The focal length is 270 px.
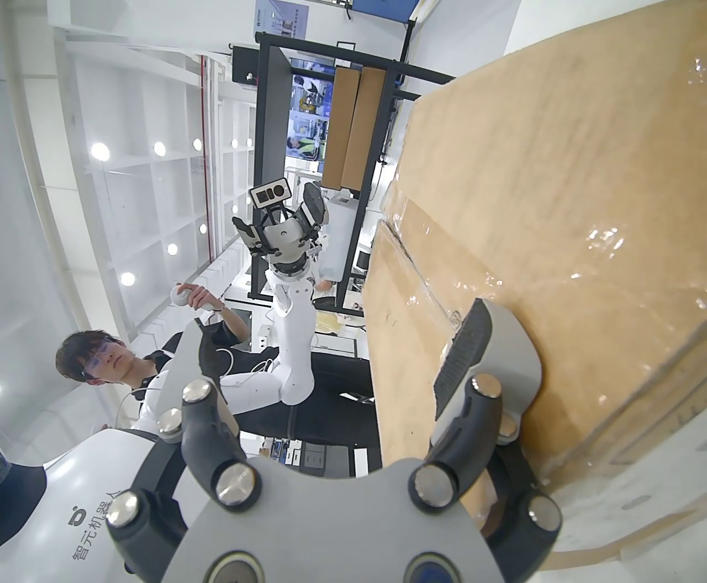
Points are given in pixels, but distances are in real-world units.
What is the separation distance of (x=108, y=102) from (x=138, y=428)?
4.131 m

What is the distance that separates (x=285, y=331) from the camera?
1.876 ft

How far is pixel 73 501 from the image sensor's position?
278 millimetres

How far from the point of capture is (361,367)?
1003 millimetres

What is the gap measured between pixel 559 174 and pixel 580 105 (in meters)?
0.020

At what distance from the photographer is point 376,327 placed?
0.275 m

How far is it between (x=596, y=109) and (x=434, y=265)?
4.05 inches

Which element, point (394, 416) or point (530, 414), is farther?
point (394, 416)

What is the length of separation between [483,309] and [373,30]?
4077 mm

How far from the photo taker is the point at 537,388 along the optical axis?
0.074 metres

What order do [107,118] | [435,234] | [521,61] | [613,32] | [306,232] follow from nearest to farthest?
[613,32] < [521,61] < [435,234] < [306,232] < [107,118]

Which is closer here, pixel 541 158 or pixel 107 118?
pixel 541 158

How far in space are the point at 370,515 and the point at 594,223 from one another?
0.084m

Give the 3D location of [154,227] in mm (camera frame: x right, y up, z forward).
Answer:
(-2886, 887, 3836)

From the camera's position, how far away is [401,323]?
206 mm

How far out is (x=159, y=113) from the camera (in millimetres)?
3603

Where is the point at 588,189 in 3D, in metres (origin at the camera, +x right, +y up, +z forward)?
(0.062, 0.026, 0.067)

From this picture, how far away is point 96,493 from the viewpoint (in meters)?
0.292

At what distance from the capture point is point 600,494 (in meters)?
0.069

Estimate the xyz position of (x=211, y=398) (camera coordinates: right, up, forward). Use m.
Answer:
(-0.039, -0.031, 0.075)

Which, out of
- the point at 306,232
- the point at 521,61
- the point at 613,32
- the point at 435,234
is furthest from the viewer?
the point at 306,232

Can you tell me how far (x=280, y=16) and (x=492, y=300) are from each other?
13.678ft

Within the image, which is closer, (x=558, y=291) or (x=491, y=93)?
(x=558, y=291)
